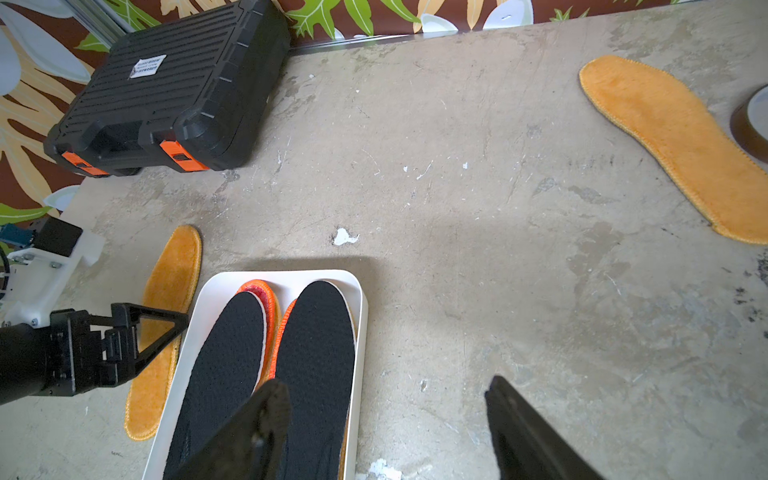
delta to the storage box near <169, 107> (gripper frame) (cm)	28.8 to the left / 7.5 up / 33.0 forward
fingertip approach offset of the black insole near <316, 354> (cm)	10.9
L/R of the black insole near <316, 354> w.r.t. gripper	left
